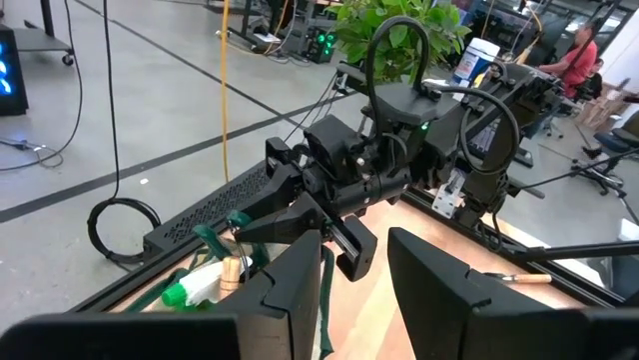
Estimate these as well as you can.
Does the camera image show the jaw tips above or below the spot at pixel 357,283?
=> Above
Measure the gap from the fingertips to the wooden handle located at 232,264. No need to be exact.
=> 0.21 m
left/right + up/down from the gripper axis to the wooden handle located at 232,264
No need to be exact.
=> 0.09 m to the left and 0.11 m down
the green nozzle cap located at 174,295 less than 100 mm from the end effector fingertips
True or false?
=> False
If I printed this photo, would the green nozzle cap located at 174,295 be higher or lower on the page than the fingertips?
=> Lower
